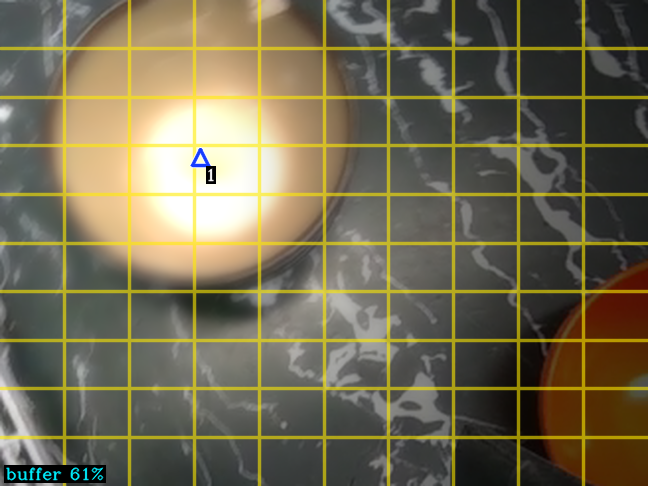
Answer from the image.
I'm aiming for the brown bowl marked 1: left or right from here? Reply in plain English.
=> I'd say left.
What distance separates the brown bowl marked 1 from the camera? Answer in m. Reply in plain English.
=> Roughly 0.313 meters.
